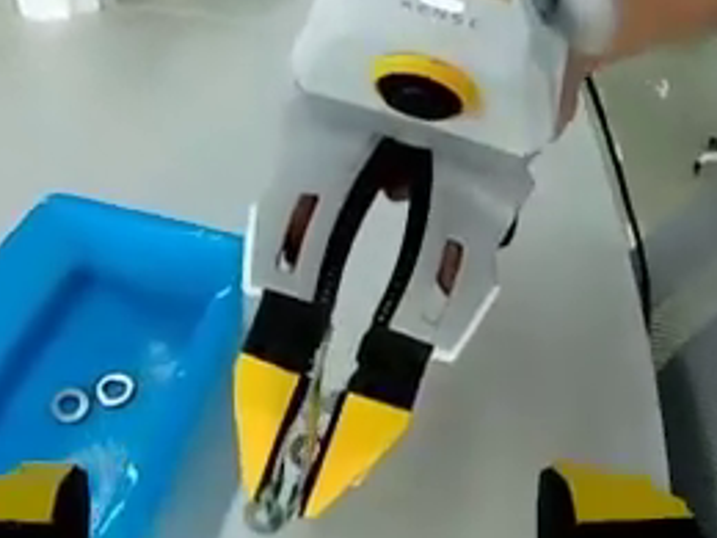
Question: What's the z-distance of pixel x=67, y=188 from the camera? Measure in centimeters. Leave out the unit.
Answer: 36.3

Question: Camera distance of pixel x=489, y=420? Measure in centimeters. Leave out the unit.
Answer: 27.6

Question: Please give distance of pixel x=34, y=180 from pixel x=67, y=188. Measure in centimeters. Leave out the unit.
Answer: 2.9

